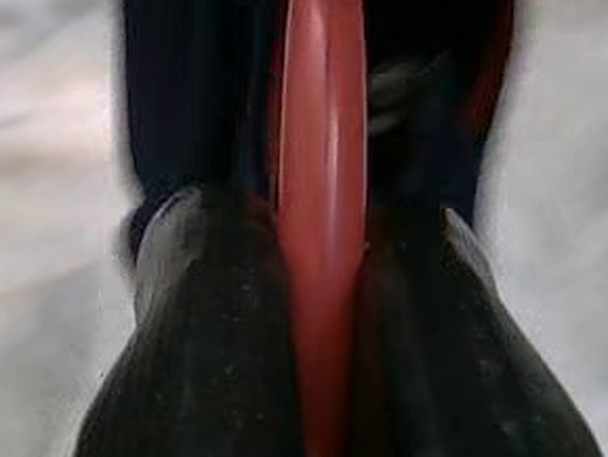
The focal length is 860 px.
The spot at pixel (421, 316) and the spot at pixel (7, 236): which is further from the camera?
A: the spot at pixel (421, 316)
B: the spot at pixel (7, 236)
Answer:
B: the spot at pixel (7, 236)
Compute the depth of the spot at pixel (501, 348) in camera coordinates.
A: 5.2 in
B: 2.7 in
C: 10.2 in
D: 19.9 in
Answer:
B: 2.7 in
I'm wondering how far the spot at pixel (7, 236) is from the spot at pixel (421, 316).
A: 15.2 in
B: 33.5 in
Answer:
B: 33.5 in
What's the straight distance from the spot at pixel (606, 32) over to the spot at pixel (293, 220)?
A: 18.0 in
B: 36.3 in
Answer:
B: 36.3 in
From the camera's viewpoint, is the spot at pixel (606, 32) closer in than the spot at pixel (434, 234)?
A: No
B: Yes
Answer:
A: No
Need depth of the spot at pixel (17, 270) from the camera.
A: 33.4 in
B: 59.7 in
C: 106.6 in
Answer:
A: 33.4 in
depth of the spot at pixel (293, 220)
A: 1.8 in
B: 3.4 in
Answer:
B: 3.4 in
